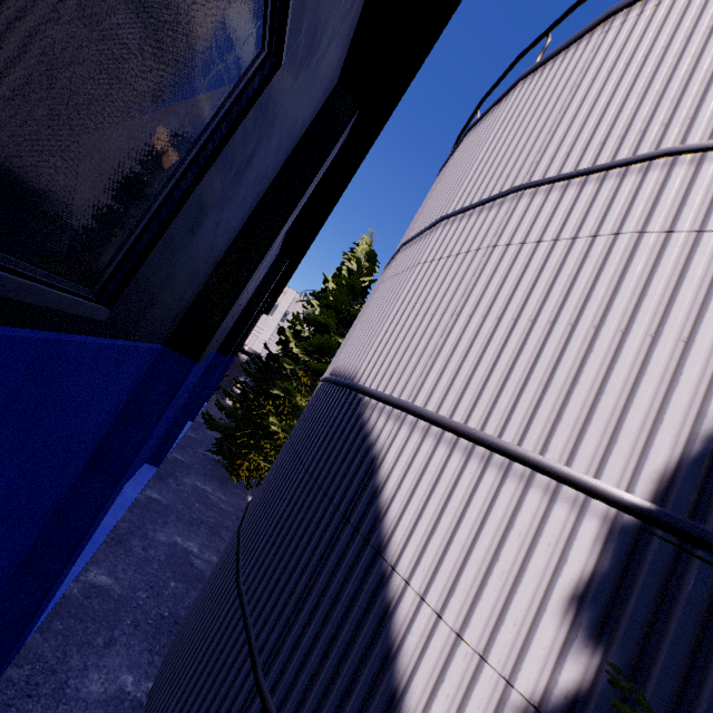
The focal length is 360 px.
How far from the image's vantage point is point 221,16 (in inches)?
83.4

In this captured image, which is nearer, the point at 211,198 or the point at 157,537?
the point at 211,198

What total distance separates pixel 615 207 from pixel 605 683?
3680 millimetres

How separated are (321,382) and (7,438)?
5.51 meters

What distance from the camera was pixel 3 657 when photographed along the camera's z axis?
14.9 feet

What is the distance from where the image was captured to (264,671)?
11.7ft

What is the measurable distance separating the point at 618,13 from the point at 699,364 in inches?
212

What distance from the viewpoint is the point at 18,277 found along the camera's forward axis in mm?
1665

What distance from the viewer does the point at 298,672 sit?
330 cm

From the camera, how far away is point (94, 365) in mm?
3059

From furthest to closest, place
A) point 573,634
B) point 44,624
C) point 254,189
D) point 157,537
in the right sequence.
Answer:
point 157,537 > point 44,624 > point 254,189 > point 573,634

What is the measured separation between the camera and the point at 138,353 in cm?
412

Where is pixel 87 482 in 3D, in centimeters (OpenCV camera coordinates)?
(-363, 170, 480)

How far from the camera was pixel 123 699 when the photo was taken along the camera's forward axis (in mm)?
5539

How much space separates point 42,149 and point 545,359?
11.5 feet

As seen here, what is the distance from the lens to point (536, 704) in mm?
2160

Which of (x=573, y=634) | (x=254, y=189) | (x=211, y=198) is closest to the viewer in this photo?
(x=573, y=634)

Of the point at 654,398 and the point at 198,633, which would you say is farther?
the point at 198,633

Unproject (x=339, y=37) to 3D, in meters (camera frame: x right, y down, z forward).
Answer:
(-0.21, -3.87, 4.32)

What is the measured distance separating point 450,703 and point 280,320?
41.6 meters

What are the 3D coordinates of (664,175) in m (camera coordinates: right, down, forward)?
(2.75, -1.62, 3.19)

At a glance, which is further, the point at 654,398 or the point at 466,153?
the point at 466,153

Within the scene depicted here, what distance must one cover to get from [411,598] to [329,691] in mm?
1092
